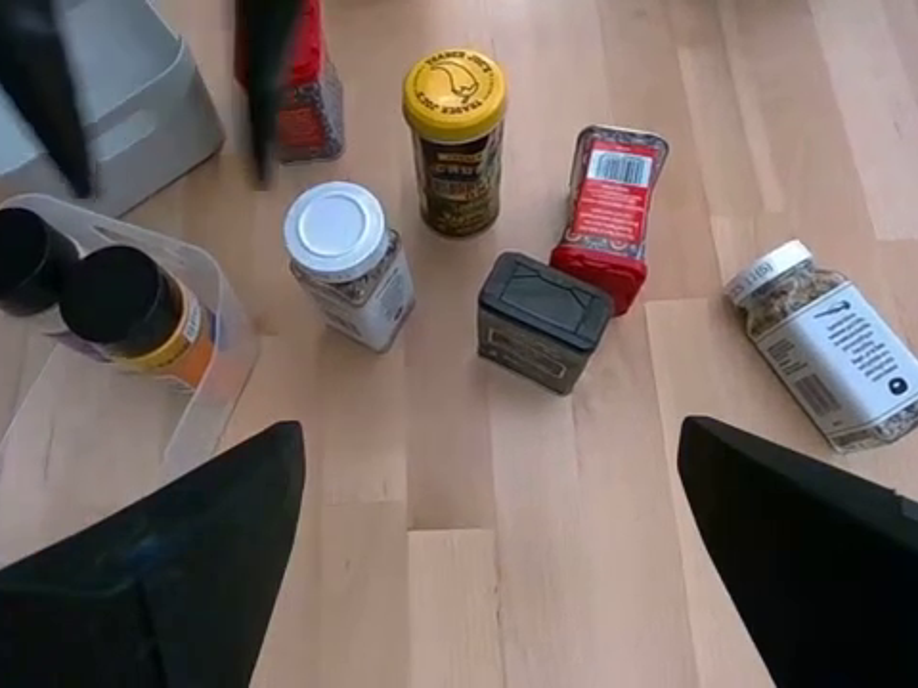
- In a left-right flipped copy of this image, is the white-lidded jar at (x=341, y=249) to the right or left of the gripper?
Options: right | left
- right
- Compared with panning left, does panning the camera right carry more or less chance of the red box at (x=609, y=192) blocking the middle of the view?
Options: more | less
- more
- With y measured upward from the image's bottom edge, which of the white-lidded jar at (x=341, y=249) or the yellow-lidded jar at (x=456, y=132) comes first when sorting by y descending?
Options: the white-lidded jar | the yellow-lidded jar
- the yellow-lidded jar
